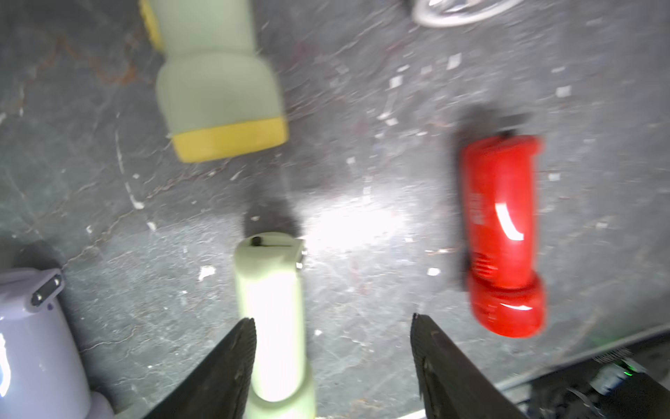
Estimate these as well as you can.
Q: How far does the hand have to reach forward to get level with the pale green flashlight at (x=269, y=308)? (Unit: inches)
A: The pale green flashlight at (x=269, y=308): 1.1 in.
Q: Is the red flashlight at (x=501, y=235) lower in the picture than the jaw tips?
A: No.
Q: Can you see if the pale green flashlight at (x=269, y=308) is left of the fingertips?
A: Yes.
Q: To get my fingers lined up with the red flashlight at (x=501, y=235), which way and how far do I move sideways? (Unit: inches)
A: Roughly 3.9 in right for the red flashlight at (x=501, y=235).
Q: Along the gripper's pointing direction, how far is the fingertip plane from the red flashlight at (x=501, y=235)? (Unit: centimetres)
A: Around 5.2 cm to go.
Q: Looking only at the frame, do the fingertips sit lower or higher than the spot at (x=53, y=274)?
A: The fingertips are lower in the frame.
